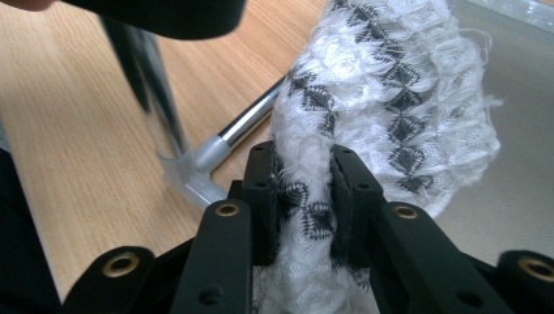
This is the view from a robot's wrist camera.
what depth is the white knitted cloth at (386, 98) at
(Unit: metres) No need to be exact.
It's roughly 0.10 m from the lens.
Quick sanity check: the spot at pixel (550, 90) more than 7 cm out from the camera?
yes
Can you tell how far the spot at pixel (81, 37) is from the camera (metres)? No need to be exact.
0.16 m or so.
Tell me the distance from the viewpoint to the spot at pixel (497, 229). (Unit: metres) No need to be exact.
The spot at pixel (497, 229) sits about 0.12 m away.
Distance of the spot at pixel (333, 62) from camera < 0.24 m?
yes
